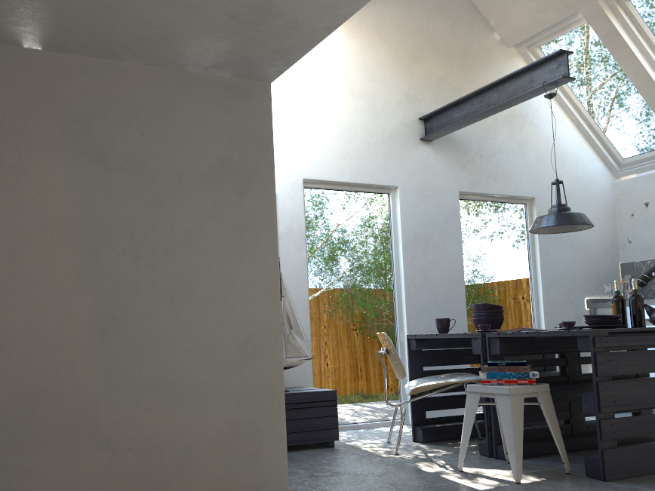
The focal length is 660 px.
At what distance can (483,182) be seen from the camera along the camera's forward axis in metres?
6.66

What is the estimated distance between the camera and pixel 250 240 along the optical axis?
3.30m

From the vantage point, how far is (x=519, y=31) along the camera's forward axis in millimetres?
6876

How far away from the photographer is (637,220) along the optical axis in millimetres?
7363

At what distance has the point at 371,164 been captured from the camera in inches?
236

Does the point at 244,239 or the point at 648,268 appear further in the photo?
the point at 648,268

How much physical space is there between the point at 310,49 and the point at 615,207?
216 inches

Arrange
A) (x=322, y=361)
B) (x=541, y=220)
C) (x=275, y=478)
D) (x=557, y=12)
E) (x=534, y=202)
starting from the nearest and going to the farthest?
(x=275, y=478) < (x=541, y=220) < (x=322, y=361) < (x=557, y=12) < (x=534, y=202)

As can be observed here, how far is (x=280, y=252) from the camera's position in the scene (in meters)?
5.41

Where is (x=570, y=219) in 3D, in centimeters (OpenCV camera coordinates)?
(167, -17, 485)

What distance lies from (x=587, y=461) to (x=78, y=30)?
3322mm

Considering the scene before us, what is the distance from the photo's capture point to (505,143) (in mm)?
6879

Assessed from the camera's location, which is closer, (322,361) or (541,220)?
(541,220)

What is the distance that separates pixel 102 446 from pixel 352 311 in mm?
3255

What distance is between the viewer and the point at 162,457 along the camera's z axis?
2916mm

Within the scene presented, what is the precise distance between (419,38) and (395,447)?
3846mm

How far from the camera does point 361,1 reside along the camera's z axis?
273 cm

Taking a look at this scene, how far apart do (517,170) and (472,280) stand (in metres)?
1.26

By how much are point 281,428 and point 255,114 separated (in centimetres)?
160

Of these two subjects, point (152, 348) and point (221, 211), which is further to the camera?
point (221, 211)

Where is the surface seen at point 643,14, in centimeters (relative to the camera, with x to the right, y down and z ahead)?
(275, -200, 630)

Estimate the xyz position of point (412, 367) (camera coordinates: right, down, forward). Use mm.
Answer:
(616, 914, 4989)

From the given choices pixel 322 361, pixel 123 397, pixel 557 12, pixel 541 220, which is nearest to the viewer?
pixel 123 397
